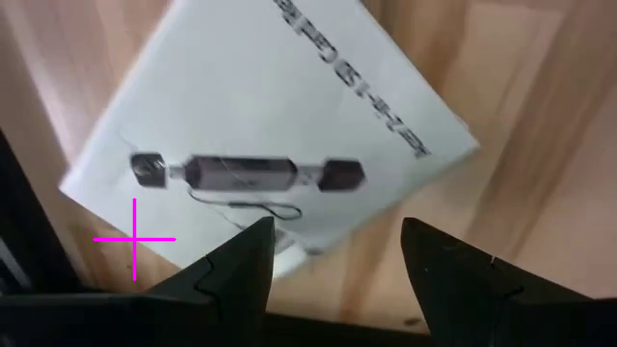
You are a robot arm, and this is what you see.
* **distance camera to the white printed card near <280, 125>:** 9.3 cm
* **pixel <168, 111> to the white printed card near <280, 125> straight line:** 3.6 cm
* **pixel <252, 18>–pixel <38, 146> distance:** 11.4 cm
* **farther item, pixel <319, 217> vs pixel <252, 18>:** pixel <319, 217>
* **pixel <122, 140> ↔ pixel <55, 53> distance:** 4.0 cm
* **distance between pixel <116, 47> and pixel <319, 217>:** 8.9 cm
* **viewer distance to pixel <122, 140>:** 10.3 cm
